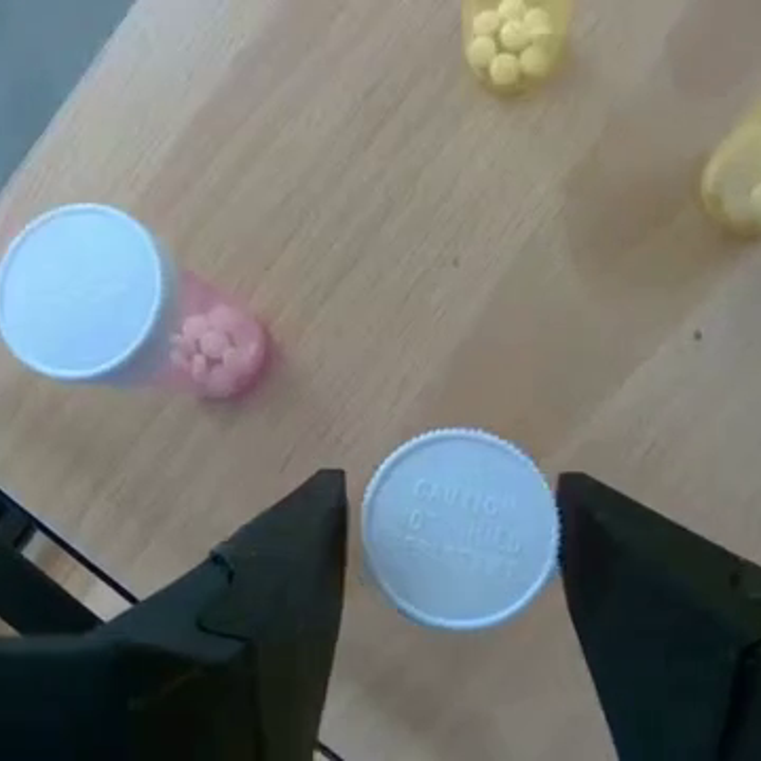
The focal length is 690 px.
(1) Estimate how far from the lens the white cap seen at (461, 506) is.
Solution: That's 9 cm.
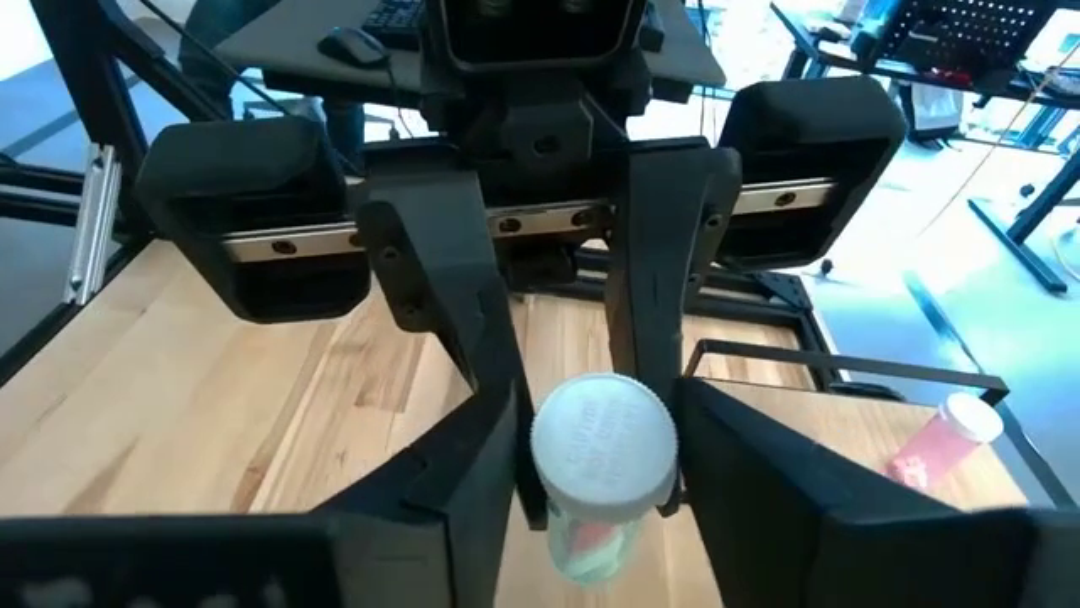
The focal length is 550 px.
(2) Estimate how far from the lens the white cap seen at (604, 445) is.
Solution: That's 10 cm.
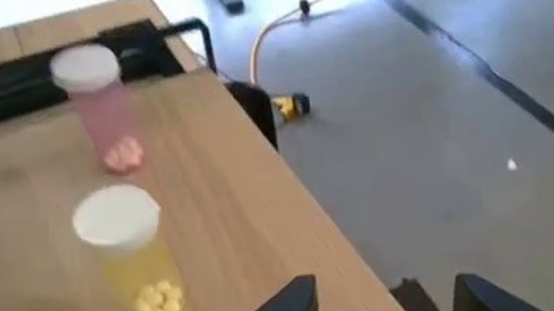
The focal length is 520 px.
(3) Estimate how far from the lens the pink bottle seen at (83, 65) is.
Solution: That's 22 cm.
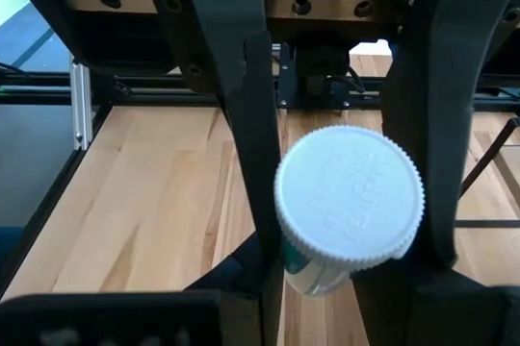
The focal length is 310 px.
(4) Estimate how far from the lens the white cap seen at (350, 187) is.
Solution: That's 6 cm.
